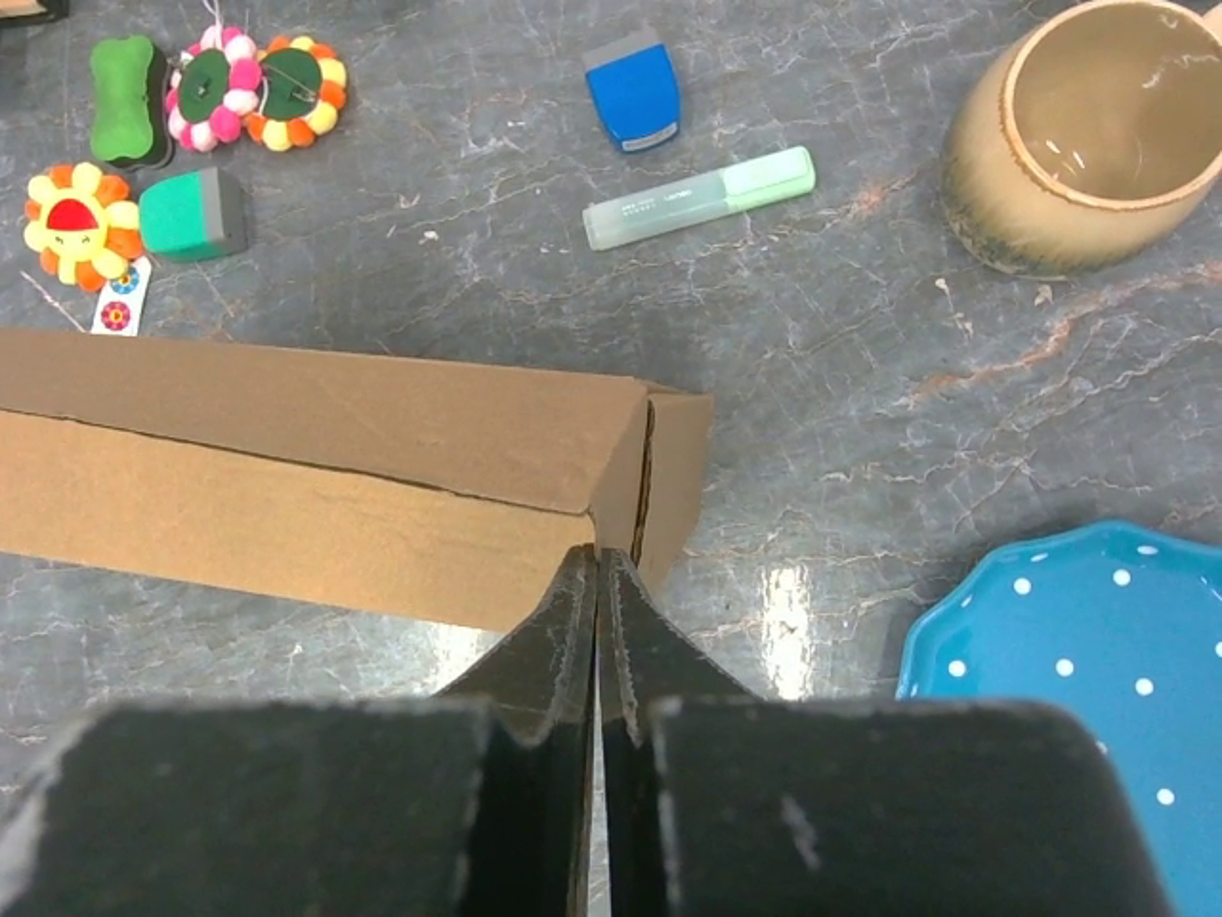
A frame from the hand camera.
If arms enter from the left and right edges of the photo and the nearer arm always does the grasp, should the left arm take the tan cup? no
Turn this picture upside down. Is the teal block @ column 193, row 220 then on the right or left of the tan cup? right
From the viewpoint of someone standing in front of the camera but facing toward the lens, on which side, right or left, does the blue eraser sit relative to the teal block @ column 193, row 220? left
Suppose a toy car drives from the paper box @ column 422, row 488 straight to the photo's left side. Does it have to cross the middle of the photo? no
